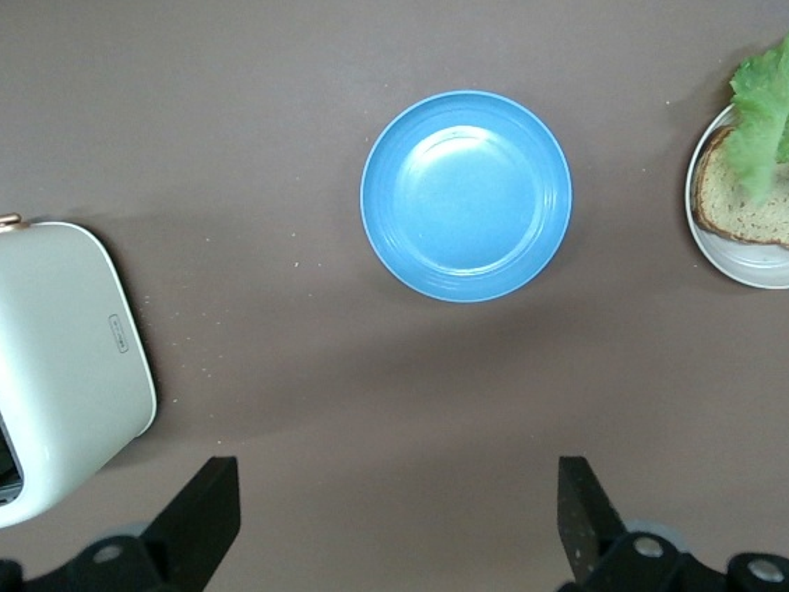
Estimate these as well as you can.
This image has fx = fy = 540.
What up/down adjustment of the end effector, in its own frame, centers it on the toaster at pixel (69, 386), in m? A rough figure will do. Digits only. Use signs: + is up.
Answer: -0.06
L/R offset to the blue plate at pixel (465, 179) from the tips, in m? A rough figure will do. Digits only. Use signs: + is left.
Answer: -0.04
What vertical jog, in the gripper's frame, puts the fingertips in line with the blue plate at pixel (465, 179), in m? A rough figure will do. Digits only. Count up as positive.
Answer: 0.11
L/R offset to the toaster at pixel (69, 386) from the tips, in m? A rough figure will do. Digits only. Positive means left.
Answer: 0.28
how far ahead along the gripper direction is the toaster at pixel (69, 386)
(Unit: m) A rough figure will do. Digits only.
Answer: 0.26
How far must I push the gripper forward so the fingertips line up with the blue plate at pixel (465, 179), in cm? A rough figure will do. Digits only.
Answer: 37
